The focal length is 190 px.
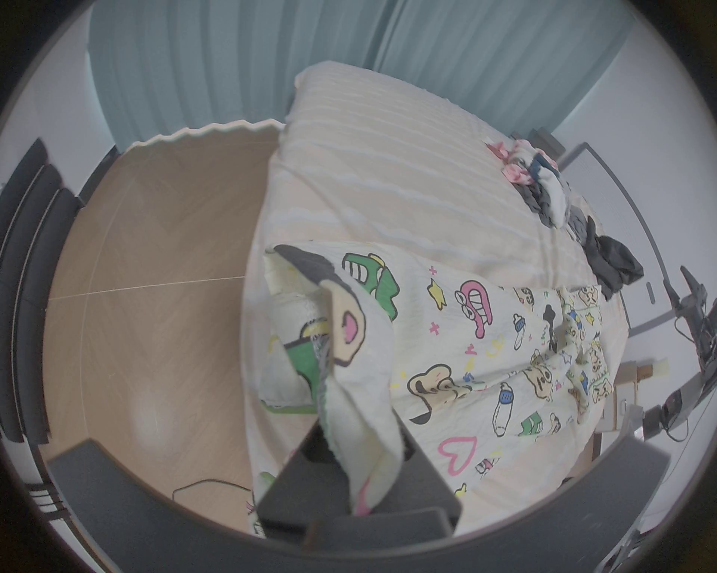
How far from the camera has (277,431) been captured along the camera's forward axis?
4.39 inches

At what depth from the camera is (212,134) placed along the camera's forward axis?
774mm

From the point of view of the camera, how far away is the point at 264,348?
0.14 metres

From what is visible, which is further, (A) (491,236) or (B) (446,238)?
(A) (491,236)

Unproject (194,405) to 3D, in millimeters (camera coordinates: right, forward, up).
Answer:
(-444, 375, -323)

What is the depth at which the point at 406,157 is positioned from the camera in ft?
0.90

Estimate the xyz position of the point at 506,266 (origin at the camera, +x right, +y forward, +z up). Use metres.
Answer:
(0.209, 0.233, 0.028)

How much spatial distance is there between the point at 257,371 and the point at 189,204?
2.761ft

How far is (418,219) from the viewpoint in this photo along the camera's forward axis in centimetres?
21.6

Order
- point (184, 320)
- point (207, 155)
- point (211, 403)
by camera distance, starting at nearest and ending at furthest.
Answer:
point (211, 403) < point (184, 320) < point (207, 155)

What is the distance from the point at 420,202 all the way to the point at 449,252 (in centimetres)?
7.8

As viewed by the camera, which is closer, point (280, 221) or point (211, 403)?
point (280, 221)

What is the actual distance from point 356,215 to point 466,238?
0.487 feet

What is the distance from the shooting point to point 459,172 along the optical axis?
0.31 m

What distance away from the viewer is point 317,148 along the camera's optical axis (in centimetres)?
23.0

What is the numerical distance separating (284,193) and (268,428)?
0.728 ft

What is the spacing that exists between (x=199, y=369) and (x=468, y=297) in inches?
24.83

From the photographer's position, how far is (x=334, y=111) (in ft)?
0.96

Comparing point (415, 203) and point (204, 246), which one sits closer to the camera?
point (415, 203)

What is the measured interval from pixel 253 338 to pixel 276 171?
0.699ft

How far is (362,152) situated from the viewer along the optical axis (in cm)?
24.8

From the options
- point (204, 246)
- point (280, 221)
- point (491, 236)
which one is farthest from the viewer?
point (204, 246)

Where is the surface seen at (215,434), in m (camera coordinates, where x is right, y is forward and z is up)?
(-0.382, 0.363, -0.396)
